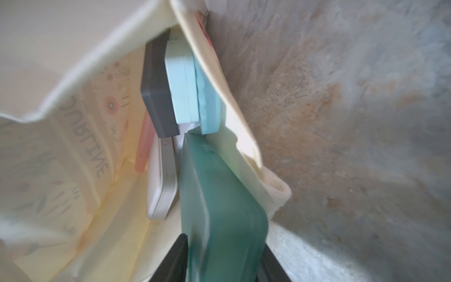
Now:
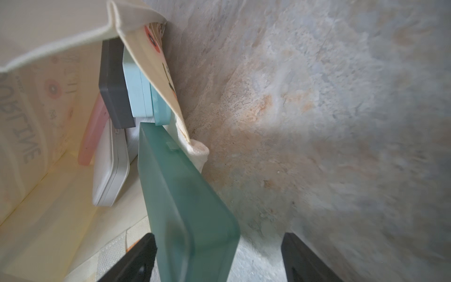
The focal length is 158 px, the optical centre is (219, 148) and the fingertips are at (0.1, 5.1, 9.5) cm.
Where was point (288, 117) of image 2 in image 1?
[370, 114]
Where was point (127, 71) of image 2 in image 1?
[170, 69]
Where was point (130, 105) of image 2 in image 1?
[173, 110]
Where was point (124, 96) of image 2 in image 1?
[167, 100]
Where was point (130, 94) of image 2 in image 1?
[174, 96]
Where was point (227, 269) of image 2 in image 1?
out of view
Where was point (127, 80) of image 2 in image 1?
[170, 81]
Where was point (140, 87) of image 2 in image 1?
[185, 87]
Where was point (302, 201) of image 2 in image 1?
[394, 239]
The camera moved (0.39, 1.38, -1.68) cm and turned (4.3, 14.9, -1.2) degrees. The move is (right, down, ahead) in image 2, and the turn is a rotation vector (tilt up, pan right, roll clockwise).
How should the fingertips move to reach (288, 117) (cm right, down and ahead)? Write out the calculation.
Same point in image 1: (370, 114)
Lens distortion: small
Corrected for the turn = (370, 114) rotated by (-4.3, -14.9, 1.2) degrees = (305, 133)
Disparity in x = 305 − 288 = 17 px
Pixels from centre = 305 − 219 = 86 px
Depth = (focal length × move right − pixels from centre × move ahead) / disparity = (158 × 0.39 − 86 × (-1.68)) / 17 = (61.62 − (-144.48)) / 17 = 206.1 / 17 = 12.1 cm
Right of the camera ≈ 5.3 cm
Down from the camera ≈ -2.2 cm
From the fingertips = (right, down, depth) − fingertips = (5.3, -2.2, 12.1) − (0.1, 5.1, 9.5) = (5.2, -7.3, 2.6) cm
Between the fingers? no
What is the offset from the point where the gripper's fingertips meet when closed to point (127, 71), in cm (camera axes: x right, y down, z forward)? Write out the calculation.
Same point in image 1: (170, 69)
Lens distortion: small
Corrected for the turn = (170, 69) rotated by (-4.3, -14.9, 1.2) degrees = (125, 73)
Disparity in x = 125 − 127 = -2 px, too small to triangulate
Depth ≈ 14.3 cm
Right of the camera ≈ -8.3 cm
Down from the camera ≈ -6.5 cm
From the fingertips = (right, down, depth) − fingertips = (-8.3, -6.5, 14.3) − (0.1, 5.1, 9.5) = (-8.4, -11.6, 4.8) cm
Between the fingers? no
